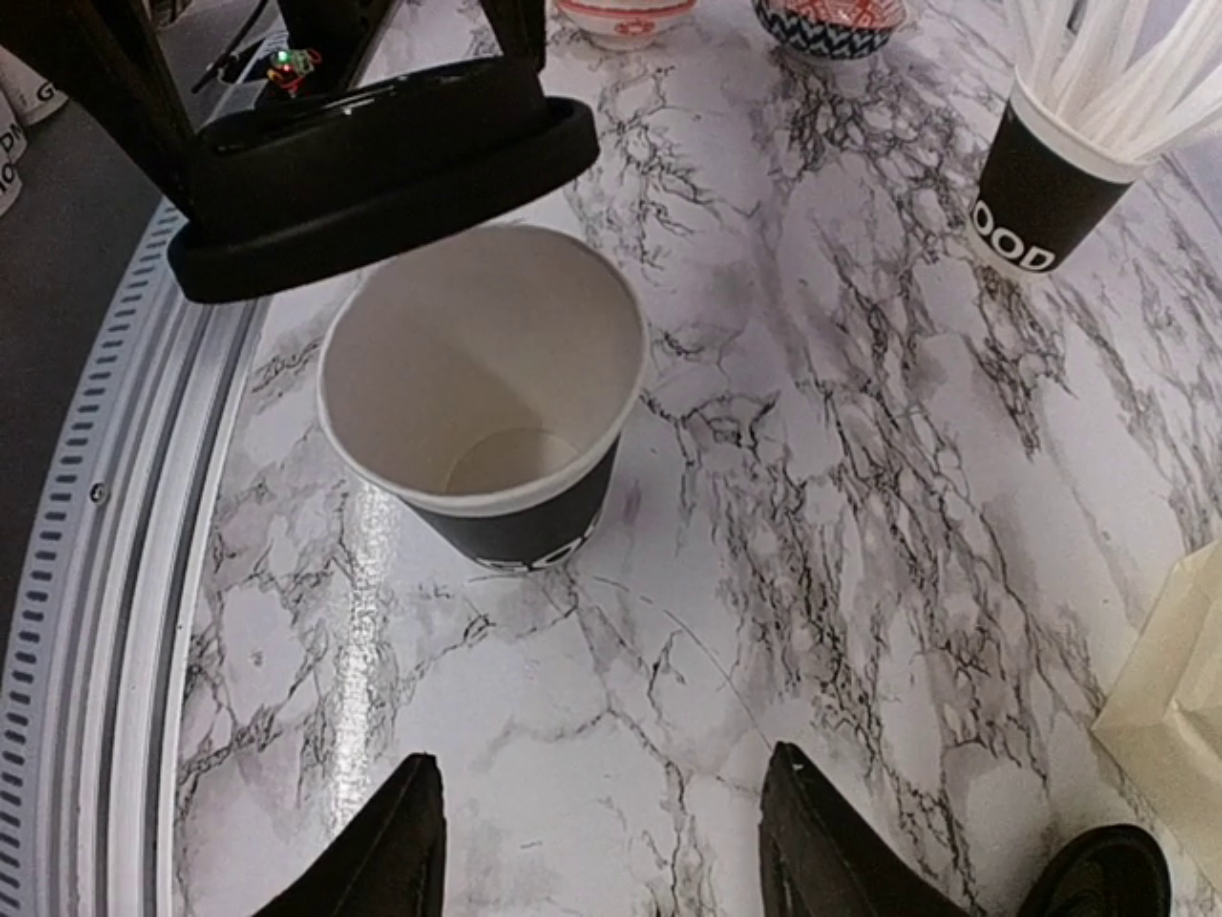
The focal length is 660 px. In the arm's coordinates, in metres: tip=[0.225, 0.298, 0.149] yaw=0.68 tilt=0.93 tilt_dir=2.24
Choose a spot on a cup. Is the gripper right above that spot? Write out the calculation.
Cup: pixel (1051, 182)
Spot straight below the gripper: (595, 776)
Offset right in the image ≈ 0.226 m
Offset up in the image ≈ 0.234 m
Image right, in the arm's axes = (cos(yaw), sin(yaw)) = (cos(0.68), sin(0.68)) = (0.778, 0.629)
Image up, in the arm's axes = (-sin(yaw), cos(yaw)) = (-0.629, 0.778)
Move = offset right × image right + offset up × image up = 0.226 × (0.778, 0.629) + 0.234 × (-0.629, 0.778) = (0.029, 0.324) m
Target = tip + move = (0.225, 0.298) + (0.029, 0.324) = (0.254, 0.622) m
Length of the move = √(0.029² + 0.324²) = 0.325 m
Lined up (within 0.02 m)? 0.325 ≥ 0.02, so no
